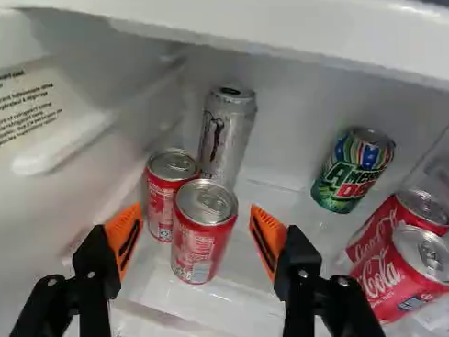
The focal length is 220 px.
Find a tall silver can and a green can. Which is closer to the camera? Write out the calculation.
Tall silver can: pixel (230, 106), depth: about 25.1 cm
Green can: pixel (362, 155), depth: about 28.1 cm
Comparison: 25.1 < 28.1
Closer: tall silver can
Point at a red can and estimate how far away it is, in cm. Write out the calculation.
Pixel: (207, 207)
Edges: (173, 222), (227, 242)
Size in pixels = sqrt((227 - 173)^2 + (242 - 222)^2) = 58 px
Real size: about 5.1 cm
Distance from the camera = focal length * real size / size in pixels = 220 * 5.1 / 58 = 19.3 cm
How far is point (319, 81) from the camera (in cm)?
29.8
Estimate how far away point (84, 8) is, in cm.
7.3
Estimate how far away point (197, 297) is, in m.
0.238
